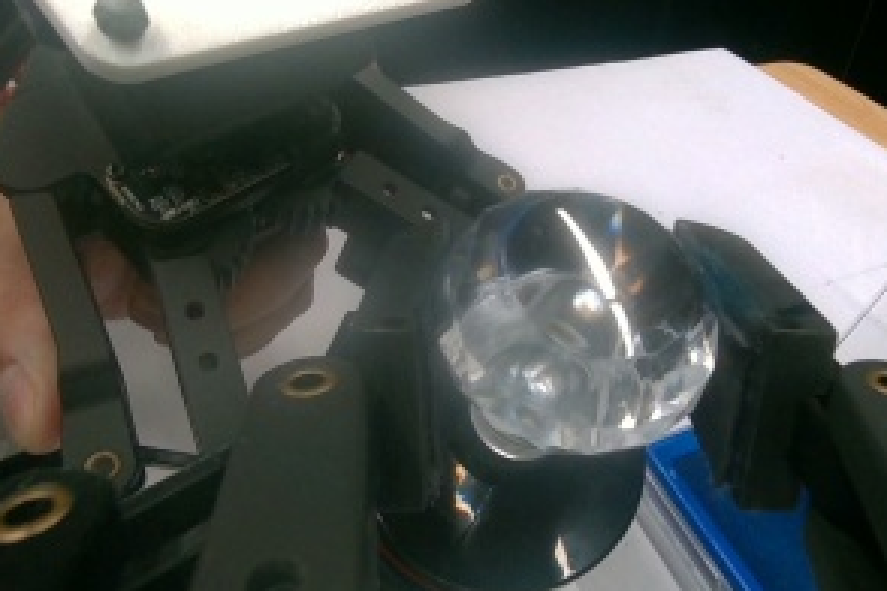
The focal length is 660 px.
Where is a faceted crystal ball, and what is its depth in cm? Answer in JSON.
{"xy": [577, 330], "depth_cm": 7.6}
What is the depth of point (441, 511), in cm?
9.2
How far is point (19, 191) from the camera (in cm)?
11.9
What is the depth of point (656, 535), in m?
0.22
